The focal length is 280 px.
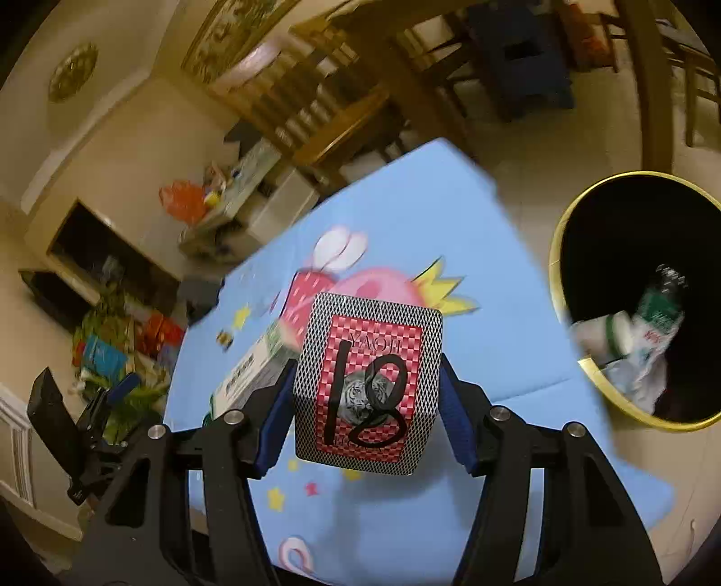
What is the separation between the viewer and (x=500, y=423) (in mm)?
68

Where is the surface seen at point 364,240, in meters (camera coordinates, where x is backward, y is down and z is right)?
(-0.314, -0.056, 0.001)

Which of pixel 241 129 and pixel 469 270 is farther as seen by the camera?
pixel 241 129

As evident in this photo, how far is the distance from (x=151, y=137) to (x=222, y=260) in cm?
231.9

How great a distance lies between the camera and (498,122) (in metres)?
1.073

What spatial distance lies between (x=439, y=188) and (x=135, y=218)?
144.11 inches

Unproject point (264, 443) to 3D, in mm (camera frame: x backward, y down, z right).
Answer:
(-68, 45, -29)

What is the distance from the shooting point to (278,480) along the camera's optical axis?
0.647ft

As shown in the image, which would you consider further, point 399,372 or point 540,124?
point 540,124

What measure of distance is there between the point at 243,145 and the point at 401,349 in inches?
144.60

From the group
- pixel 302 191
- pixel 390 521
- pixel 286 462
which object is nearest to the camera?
pixel 390 521

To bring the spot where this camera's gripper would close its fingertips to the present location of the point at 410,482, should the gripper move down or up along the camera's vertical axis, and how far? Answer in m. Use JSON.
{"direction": "down", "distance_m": 0.086}

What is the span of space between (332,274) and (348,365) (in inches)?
8.65

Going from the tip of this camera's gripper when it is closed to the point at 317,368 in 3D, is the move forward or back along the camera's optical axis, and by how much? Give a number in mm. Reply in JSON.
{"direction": "back", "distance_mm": 26}

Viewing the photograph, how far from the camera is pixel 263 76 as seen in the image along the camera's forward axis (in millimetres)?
858

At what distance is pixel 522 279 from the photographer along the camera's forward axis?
17.9 centimetres

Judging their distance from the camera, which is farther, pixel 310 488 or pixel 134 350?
pixel 134 350

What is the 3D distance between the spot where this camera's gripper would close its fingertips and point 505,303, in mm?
113

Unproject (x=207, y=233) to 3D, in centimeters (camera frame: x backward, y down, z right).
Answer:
(-201.3, -47.2, -131.0)

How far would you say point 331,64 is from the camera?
38.28 inches

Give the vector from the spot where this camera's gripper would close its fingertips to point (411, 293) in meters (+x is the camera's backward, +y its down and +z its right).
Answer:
(-0.105, -0.034, 0.039)

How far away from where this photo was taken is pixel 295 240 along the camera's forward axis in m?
0.422

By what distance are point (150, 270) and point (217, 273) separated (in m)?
1.655

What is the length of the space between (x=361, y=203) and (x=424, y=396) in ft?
1.009

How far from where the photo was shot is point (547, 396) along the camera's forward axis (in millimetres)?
128

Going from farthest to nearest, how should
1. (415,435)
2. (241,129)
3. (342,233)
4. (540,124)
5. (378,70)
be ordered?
(241,129) > (540,124) > (378,70) > (342,233) > (415,435)

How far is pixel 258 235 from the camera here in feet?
4.537
